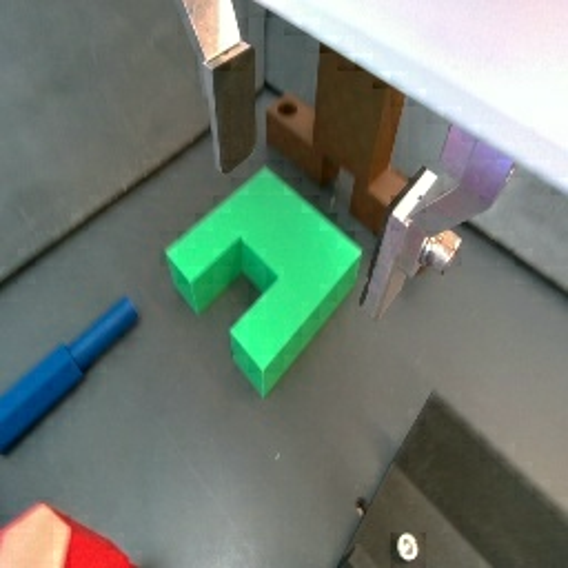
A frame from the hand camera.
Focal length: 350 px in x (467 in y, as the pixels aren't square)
which of the surface at (360, 123) and the surface at (185, 506) does the camera see from farther away
Answer in a sentence.
Measured from the camera, the farther of the surface at (360, 123) and the surface at (185, 506) is the surface at (360, 123).
For the surface at (440, 480) and the surface at (14, 238), which is farther from the camera? Answer in a sentence.
Between the surface at (14, 238) and the surface at (440, 480), the one that lies farther from the camera is the surface at (14, 238).
How far is the surface at (49, 72) from me, looking through this camera? Answer in a sentence.
From the viewpoint of this photo, the surface at (49, 72) is 27.2 cm away.
Which is further off, the surface at (478, 400) or the surface at (449, 32)? Answer in a sentence.
Of the surface at (478, 400) and the surface at (449, 32), the more distant from the viewpoint is the surface at (478, 400).
The surface at (478, 400) from the surface at (440, 480), distance? Answer in a sentence.
Taking depth into account, the surface at (478, 400) and the surface at (440, 480) are 6.3 cm apart.
